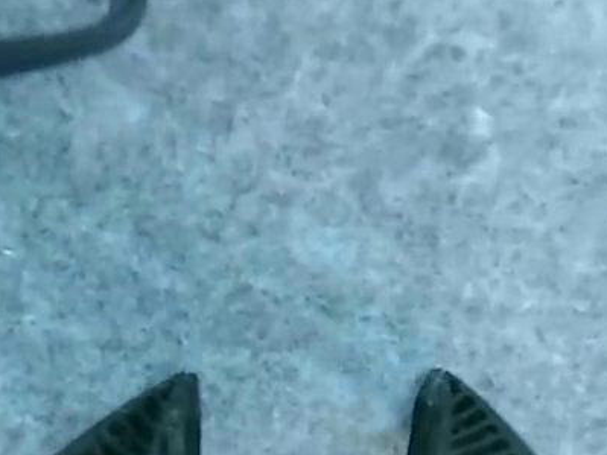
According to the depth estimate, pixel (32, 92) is 11 centimeters from the camera.
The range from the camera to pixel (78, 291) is 11 centimeters.
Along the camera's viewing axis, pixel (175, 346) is 11 centimeters out.
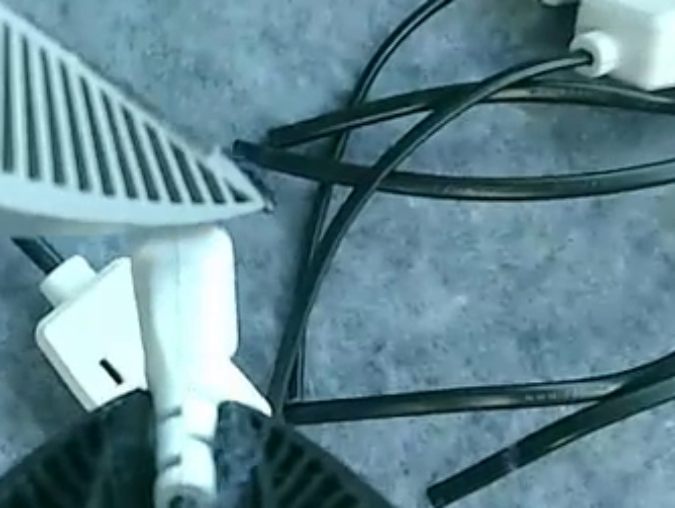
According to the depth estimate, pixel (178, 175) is 12 centimeters from the camera.
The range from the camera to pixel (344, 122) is 22 centimeters.
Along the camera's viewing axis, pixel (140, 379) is 19 centimeters out.
